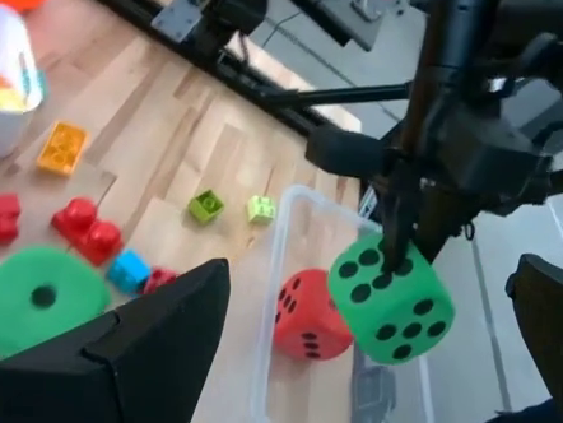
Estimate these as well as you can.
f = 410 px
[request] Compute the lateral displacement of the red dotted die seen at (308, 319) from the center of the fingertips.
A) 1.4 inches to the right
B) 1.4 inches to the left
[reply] B) 1.4 inches to the left
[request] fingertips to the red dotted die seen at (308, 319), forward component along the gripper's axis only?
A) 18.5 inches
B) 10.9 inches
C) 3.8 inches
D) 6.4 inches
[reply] B) 10.9 inches
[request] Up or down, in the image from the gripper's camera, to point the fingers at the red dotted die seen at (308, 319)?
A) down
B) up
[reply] A) down
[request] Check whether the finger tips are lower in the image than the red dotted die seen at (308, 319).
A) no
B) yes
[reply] A) no
